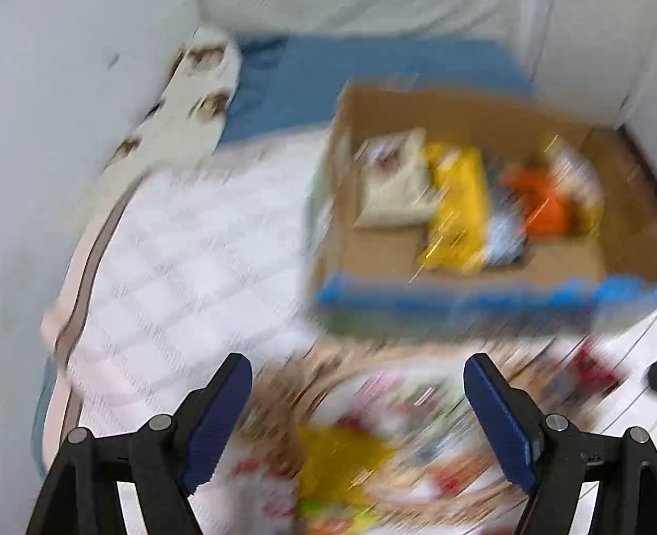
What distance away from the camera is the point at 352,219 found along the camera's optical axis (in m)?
0.329

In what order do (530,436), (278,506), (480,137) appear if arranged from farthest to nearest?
(480,137) > (278,506) > (530,436)

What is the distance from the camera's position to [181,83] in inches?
44.35

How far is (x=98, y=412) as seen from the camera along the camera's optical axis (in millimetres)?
250

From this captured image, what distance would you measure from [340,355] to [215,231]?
0.186 metres

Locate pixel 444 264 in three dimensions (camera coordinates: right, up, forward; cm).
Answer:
(11.5, 0.4, 30.9)

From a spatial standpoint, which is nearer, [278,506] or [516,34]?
[278,506]

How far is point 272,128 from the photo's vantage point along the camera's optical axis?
103.8 centimetres

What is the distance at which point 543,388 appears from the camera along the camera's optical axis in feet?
0.827

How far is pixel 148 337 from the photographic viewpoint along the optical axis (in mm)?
294

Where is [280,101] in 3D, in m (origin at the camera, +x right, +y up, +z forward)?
(-0.192, 0.631, 1.120)

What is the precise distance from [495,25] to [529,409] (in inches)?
73.74

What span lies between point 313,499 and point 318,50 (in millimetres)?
1605

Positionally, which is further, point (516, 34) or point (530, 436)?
point (516, 34)

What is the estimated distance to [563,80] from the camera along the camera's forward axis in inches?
54.99

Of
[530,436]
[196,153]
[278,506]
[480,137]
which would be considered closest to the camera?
[530,436]

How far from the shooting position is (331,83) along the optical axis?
3.676 ft

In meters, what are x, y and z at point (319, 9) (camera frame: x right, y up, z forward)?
(-0.075, 1.275, 1.246)

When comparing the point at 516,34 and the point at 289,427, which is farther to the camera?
the point at 516,34

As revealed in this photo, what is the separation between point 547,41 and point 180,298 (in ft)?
6.899

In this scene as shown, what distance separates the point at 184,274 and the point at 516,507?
405 mm

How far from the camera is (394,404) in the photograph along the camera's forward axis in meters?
0.267
